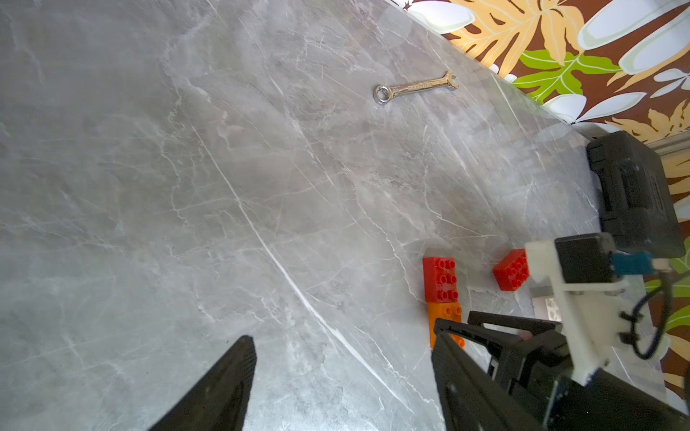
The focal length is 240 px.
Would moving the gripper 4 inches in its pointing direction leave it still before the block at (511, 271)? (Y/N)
Y
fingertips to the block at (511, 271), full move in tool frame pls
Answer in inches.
9.0 inches to the right, 5.0 inches down, 7.8 inches forward
